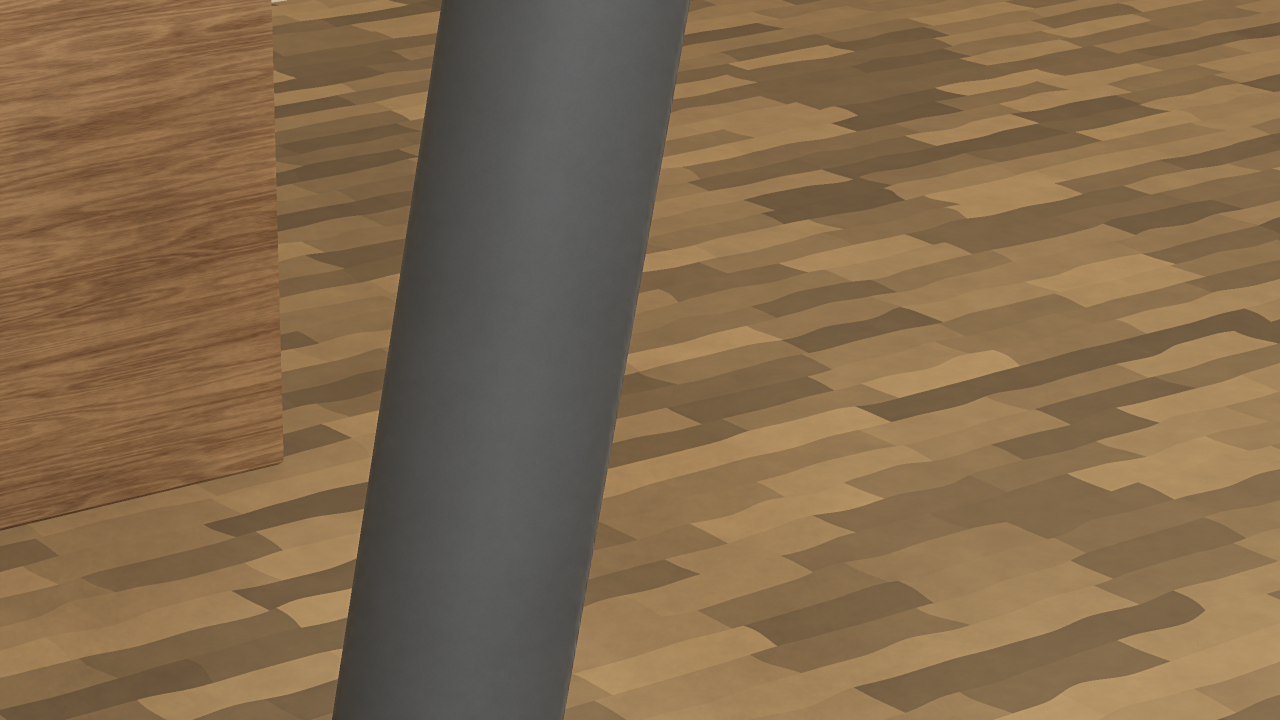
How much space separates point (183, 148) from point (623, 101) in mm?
2789

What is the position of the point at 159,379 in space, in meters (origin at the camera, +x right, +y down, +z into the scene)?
(-0.497, 0.020, 3.804)

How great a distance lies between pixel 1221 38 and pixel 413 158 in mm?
1421

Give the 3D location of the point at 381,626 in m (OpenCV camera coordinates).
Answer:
(-0.074, 0.077, 1.058)

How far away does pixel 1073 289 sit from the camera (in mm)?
4530

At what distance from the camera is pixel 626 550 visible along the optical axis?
3702 mm

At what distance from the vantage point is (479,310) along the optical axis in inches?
40.03

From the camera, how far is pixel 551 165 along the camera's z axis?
1.001m

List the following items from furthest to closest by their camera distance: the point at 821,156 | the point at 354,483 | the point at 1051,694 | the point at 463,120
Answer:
the point at 821,156 > the point at 354,483 > the point at 1051,694 > the point at 463,120

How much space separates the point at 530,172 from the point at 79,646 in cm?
253.1

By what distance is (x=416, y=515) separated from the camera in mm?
1041

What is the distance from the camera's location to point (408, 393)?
1.037 meters

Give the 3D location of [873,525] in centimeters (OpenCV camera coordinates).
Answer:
(24.0, 17.0, 377.2)

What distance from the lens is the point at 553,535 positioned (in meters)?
1.045

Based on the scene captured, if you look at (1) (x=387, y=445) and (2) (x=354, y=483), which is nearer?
(1) (x=387, y=445)

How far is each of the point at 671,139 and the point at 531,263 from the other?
164.32 inches

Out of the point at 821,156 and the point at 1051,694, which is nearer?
the point at 1051,694

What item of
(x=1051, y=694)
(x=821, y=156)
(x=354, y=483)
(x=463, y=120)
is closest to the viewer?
(x=463, y=120)

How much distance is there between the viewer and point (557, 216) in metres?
1.006

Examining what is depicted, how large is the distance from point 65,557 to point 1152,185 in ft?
6.113

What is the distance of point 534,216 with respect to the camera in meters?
1.006

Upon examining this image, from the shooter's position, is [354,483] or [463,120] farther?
[354,483]
